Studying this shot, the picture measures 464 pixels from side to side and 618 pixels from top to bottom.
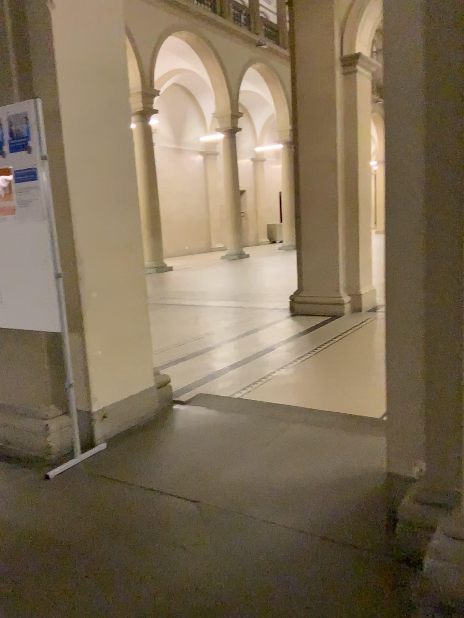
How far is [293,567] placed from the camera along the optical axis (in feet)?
6.58

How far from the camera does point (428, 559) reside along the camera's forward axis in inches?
71.8

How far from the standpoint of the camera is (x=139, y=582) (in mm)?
1972

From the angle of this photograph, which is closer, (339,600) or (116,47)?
(339,600)

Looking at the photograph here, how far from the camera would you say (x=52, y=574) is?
2.03 metres

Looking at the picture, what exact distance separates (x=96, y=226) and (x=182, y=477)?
1486mm

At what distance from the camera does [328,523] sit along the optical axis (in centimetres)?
227

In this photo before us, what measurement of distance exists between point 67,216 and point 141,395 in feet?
4.10

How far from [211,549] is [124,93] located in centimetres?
255

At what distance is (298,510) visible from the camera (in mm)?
2389

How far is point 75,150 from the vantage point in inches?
119

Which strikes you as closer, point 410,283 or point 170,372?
point 410,283

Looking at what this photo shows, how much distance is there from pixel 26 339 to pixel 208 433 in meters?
1.23

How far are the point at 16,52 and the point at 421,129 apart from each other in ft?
7.34

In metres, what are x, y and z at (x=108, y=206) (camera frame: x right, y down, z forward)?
(-0.73, -0.61, 3.21)

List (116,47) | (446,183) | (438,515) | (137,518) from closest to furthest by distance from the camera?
(446,183) < (438,515) < (137,518) < (116,47)

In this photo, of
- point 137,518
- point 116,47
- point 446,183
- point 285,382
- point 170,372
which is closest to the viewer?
point 446,183

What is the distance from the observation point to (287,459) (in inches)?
114

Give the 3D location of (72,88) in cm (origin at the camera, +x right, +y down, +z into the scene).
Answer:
(-88, -121, 299)

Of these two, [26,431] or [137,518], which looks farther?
[26,431]

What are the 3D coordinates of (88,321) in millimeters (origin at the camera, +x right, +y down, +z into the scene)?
(-824, 71, 3123)

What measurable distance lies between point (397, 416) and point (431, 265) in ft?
2.19

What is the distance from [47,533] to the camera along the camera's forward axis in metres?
2.31
